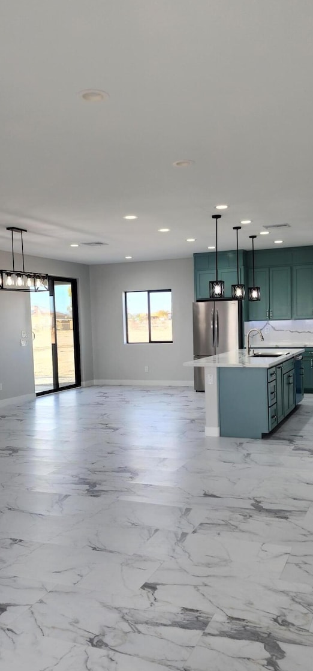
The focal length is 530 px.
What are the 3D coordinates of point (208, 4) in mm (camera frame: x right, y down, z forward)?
(206, -1310, 2150)

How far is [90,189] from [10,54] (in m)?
2.44

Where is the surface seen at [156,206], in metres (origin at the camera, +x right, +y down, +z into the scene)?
(0.00, -1.37, 5.71)

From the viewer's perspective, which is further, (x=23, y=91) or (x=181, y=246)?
(x=181, y=246)

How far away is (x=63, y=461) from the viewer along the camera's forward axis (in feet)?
17.4

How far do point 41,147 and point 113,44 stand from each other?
56.9 inches

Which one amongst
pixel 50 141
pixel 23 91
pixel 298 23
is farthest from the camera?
pixel 50 141

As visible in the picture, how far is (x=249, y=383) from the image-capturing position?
6039 millimetres

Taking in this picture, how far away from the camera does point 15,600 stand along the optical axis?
2.64 metres

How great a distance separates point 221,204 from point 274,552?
12.5ft

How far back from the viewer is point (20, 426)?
7187 millimetres

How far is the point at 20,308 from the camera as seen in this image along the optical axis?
941 centimetres

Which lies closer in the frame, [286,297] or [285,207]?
[285,207]

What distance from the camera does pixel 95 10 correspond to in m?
2.16

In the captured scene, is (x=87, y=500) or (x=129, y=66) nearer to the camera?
(x=129, y=66)

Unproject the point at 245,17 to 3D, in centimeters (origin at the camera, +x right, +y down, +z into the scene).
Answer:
(37, -132, 225)

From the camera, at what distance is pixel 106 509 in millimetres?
3891

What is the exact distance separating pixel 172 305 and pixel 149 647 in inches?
351

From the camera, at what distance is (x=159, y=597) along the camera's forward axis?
8.61 ft

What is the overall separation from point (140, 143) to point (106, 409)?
17.5ft

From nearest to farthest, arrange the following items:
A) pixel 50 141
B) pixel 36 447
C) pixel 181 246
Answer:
pixel 50 141 → pixel 36 447 → pixel 181 246

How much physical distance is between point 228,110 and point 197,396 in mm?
6768

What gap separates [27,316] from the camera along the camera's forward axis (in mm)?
9590
